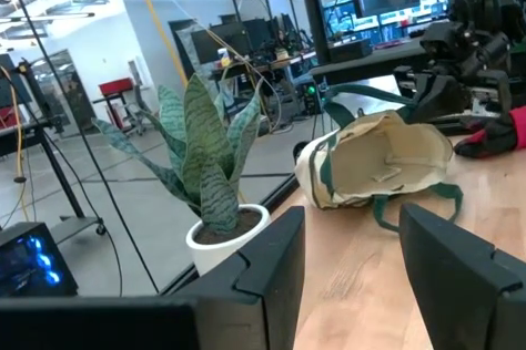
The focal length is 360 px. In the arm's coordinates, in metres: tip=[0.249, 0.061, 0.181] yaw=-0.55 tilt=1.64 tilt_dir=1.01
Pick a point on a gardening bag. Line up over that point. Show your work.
Gardening bag: pixel (377, 160)
Spot straight below the gripper: below the picture
Gap right in the picture: about 0.056 m
Gap up in the picture: about 0.423 m
Picture right, in the arm's axes = (cos(yaw), sin(yaw)) = (cos(-0.55), sin(-0.55)) = (0.853, -0.523)
Picture up, in the arm's axes = (-sin(yaw), cos(yaw)) = (0.523, 0.853)
Move = gap right * picture right + gap up * picture up = 0.056 * (0.853, -0.523) + 0.423 * (0.523, 0.853) = (0.269, 0.332) m
Goal = tip + move = (0.249, 0.061) + (0.269, 0.332) = (0.518, 0.393) m
Length of the move = sqrt(0.269^2 + 0.332^2) = 0.427 m
Lined up already (within 0.02 m)? 0.427 >= 0.02, so no
